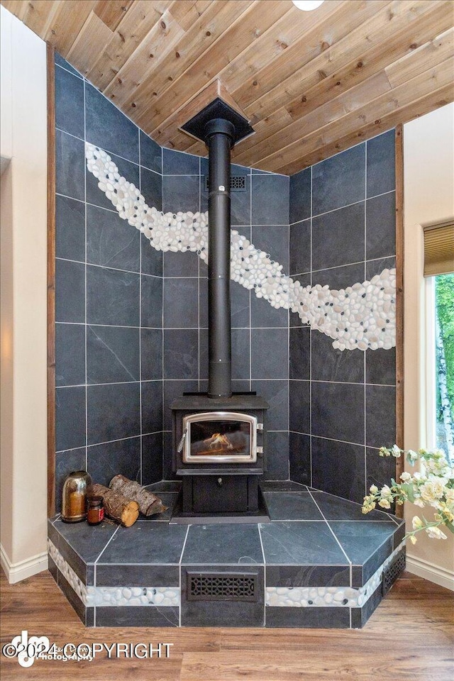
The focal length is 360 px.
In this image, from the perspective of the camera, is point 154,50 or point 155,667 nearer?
point 155,667

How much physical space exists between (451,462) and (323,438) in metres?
0.77

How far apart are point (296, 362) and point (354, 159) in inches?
55.7

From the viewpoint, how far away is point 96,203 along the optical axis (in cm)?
218

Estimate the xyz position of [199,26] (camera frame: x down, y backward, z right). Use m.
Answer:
(-1.43, -1.63, -0.12)

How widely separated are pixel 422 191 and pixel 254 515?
2.04 metres

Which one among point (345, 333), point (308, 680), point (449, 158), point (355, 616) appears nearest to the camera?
point (308, 680)

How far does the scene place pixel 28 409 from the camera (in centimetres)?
188

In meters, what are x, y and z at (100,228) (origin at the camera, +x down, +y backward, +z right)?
(-0.69, -2.20, -0.78)

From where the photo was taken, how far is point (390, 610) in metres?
1.68

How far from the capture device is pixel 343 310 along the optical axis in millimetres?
2385

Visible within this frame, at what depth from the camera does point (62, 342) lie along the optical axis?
2.01 meters

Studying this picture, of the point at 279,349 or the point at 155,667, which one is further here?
the point at 279,349

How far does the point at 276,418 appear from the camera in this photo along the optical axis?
2678 millimetres

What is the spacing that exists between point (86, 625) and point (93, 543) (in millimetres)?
318

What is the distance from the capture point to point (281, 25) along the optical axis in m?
1.59

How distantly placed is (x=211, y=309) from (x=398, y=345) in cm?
114

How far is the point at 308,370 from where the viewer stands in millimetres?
2576

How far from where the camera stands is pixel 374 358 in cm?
223

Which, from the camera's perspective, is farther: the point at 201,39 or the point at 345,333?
the point at 345,333

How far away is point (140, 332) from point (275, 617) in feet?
5.76

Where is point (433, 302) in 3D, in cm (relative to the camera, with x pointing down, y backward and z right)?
(-21, -202, 116)

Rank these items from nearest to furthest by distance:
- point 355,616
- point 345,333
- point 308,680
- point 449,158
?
point 308,680 < point 355,616 < point 449,158 < point 345,333
